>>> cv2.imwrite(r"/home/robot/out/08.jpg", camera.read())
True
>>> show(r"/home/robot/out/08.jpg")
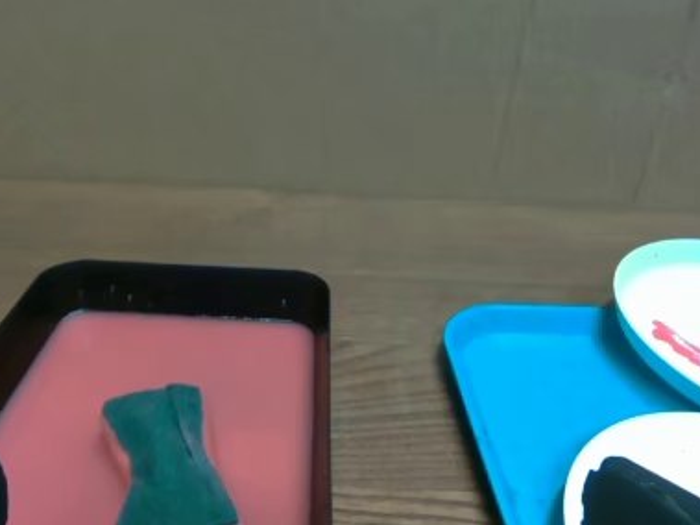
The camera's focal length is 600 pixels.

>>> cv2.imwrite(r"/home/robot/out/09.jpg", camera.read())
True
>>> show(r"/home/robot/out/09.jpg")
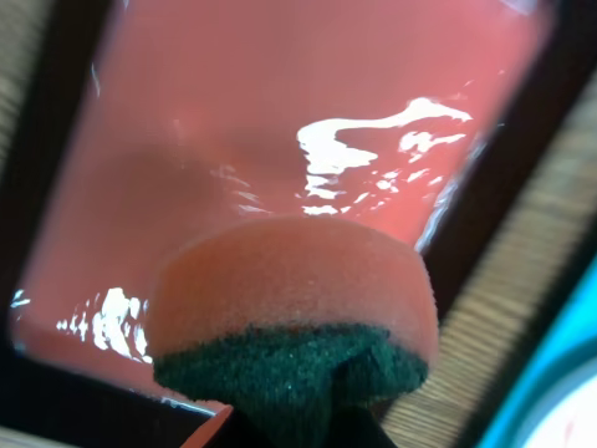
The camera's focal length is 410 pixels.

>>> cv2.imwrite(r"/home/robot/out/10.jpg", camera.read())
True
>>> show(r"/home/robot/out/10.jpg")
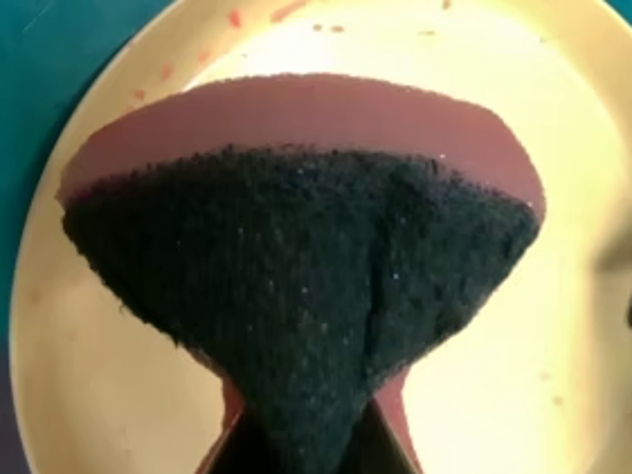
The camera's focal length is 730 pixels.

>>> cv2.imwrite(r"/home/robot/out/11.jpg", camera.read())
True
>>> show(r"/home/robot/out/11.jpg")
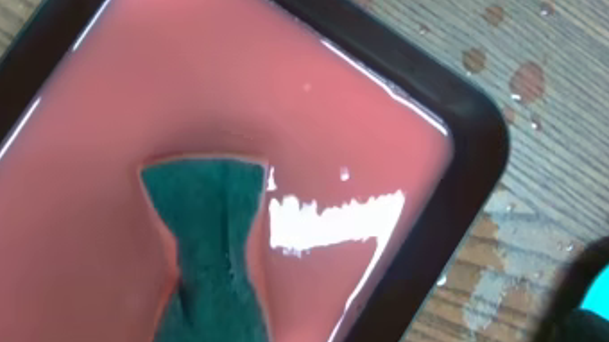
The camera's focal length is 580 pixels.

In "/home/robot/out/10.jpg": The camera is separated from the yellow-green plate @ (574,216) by 0.207 metres.
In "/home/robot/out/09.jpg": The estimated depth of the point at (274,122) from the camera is 0.183 metres.
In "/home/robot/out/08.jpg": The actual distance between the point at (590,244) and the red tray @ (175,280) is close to 0.366 metres.
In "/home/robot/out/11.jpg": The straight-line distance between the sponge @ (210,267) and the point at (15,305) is 0.090 metres.
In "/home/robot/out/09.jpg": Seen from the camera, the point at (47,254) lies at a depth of 0.190 metres.
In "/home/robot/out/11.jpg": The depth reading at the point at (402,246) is 0.272 metres.
